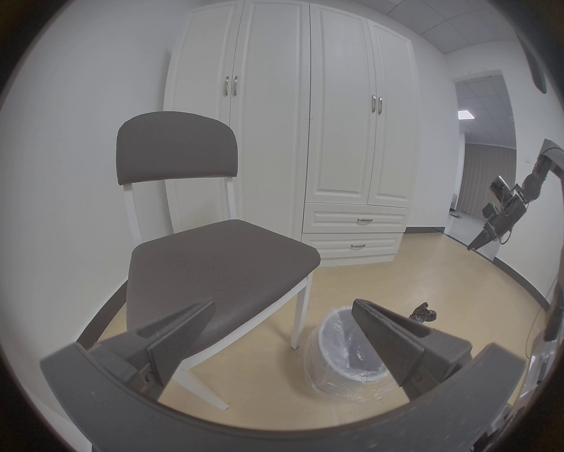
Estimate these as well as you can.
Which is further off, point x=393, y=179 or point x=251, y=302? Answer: Point x=393, y=179.
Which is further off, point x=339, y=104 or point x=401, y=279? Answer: Point x=401, y=279.
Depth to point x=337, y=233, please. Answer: 910mm.
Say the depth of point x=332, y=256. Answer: 978mm.
